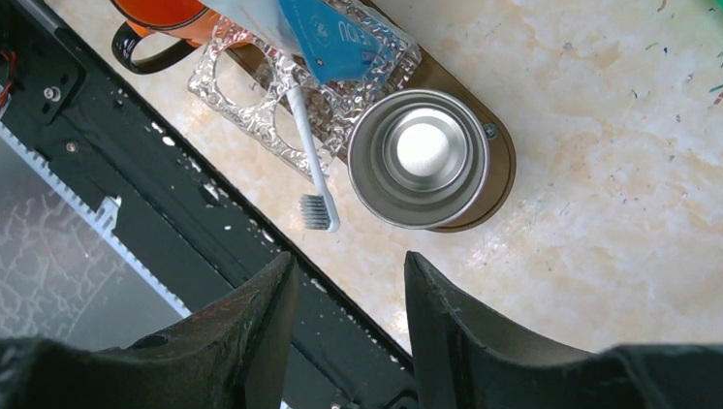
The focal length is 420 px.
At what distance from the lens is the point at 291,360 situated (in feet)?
1.289

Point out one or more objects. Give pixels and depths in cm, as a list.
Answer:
- blue tube (324, 31): 18.2 cm

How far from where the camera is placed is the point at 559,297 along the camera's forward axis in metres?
0.339

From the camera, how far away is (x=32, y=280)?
43.5cm

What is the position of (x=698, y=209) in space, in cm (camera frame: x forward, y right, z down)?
(30.6, 24.9, 0.4)

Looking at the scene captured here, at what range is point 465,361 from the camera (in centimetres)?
6.8

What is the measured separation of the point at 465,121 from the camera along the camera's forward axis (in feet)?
0.787

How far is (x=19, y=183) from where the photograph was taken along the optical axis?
1.365ft

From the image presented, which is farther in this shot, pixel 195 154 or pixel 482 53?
pixel 195 154

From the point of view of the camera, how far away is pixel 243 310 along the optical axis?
91 millimetres

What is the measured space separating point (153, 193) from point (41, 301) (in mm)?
189

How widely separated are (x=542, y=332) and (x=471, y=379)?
323 millimetres

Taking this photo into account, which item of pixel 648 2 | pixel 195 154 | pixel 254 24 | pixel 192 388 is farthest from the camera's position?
pixel 195 154

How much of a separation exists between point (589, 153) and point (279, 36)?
242 mm

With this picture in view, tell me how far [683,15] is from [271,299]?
0.341m

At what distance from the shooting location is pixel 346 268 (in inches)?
14.60

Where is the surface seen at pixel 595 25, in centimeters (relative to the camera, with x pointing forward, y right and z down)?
(29.6, 16.7, -12.8)

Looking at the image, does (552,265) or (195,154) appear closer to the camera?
(552,265)
